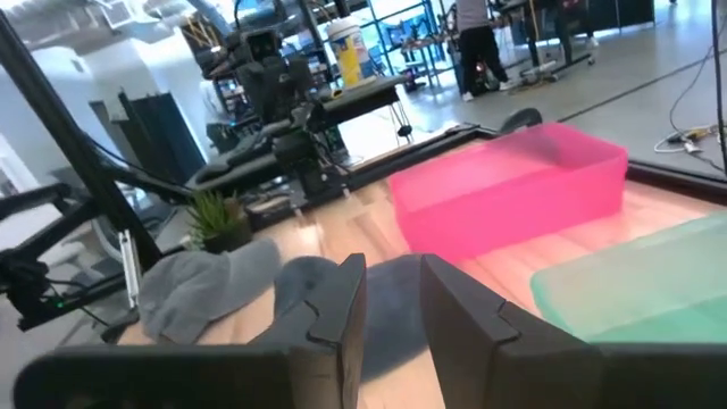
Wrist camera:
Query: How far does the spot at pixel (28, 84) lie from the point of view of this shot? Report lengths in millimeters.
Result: 590 mm
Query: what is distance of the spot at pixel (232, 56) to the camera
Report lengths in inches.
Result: 22.6 in
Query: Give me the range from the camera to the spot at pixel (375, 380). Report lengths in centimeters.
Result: 31.9 cm
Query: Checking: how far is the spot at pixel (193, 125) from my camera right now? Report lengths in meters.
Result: 3.800 m
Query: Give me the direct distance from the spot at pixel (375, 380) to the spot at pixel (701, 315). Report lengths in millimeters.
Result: 254 mm
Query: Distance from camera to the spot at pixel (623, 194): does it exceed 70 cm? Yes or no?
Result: no
